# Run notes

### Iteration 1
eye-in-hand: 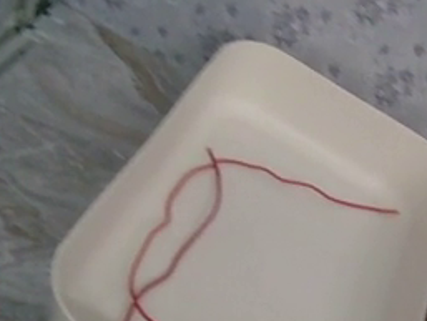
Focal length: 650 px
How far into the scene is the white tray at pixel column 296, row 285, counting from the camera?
0.558 m
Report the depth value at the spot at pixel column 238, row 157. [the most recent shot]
0.640 m
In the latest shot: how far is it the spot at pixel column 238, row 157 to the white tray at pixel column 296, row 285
0.146 m

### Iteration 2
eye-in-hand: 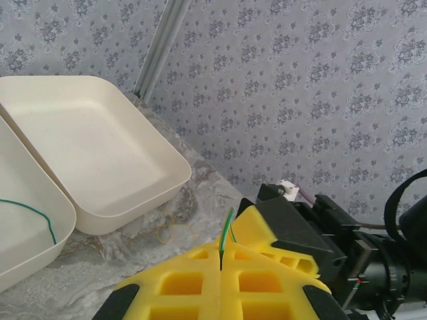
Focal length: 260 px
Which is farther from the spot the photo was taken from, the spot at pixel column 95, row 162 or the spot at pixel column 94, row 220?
the spot at pixel column 95, row 162
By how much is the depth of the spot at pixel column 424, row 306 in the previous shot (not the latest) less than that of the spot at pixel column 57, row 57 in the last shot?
0.076 m
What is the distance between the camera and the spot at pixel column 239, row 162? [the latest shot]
0.787 m
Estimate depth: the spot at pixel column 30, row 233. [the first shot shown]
0.518 m
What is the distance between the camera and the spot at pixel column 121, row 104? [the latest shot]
0.645 m
